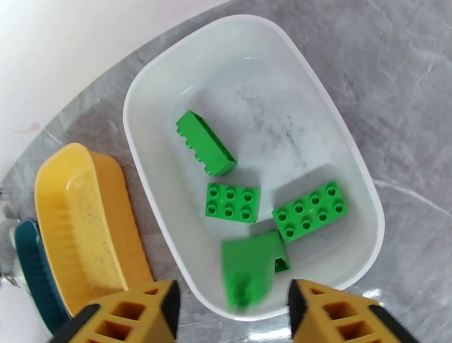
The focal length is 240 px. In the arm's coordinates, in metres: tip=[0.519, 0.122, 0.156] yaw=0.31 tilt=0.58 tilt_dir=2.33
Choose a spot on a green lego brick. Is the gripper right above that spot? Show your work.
Green lego brick: at (319, 207)
Spot straight below the gripper: (273, 231)
Error right in the image ≈ 0.041 m
Error up in the image ≈ 0.024 m
Image right, in the arm's axes = (cos(yaw), sin(yaw)) = (cos(0.31), sin(0.31)) = (0.952, 0.305)
Image up, in the arm's axes = (-sin(yaw), cos(yaw)) = (-0.305, 0.952)
Move = error right * image right + error up * image up = 0.041 * (0.952, 0.305) + 0.024 * (-0.305, 0.952) = (0.032, 0.035) m
Goal = tip + move = (0.519, 0.122) + (0.032, 0.035) = (0.551, 0.157) m
Distance to move = sqrt(0.032^2 + 0.035^2) = 0.047 m
Lined up (within 0.02 m)? 0.047 >= 0.02, so no
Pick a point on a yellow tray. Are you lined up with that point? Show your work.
Yellow tray: at (91, 242)
Spot straight below the gripper: (273, 231)
Error right in the image ≈ -0.254 m
Error up in the image ≈ -0.042 m
Image right, in the arm's axes = (cos(yaw), sin(yaw)) = (cos(0.31), sin(0.31)) = (0.952, 0.305)
Image up, in the arm's axes = (-sin(yaw), cos(yaw)) = (-0.305, 0.952)
Move = error right * image right + error up * image up = -0.254 * (0.952, 0.305) + (-0.042) * (-0.305, 0.952) = (-0.229, -0.117) m
Goal = tip + move = (0.519, 0.122) + (-0.229, -0.117) = (0.290, 0.005) m
Distance to move = sqrt((-0.229)^2 + (-0.117)^2) = 0.257 m
Lined up (within 0.02 m)? 0.257 >= 0.02, so no
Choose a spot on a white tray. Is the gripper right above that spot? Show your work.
White tray: at (237, 71)
Spot straight below the gripper: (273, 231)
Error right in the image ≈ -0.034 m
Error up in the image ≈ 0.161 m
Image right, in the arm's axes = (cos(yaw), sin(yaw)) = (cos(0.31), sin(0.31)) = (0.952, 0.305)
Image up, in the arm's axes = (-sin(yaw), cos(yaw)) = (-0.305, 0.952)
Move = error right * image right + error up * image up = -0.034 * (0.952, 0.305) + 0.161 * (-0.305, 0.952) = (-0.081, 0.143) m
Goal = tip + move = (0.519, 0.122) + (-0.081, 0.143) = (0.438, 0.265) m
Distance to move = sqrt((-0.081)^2 + 0.143^2) = 0.164 m
Lined up (within 0.02 m)? 0.164 >= 0.02, so no
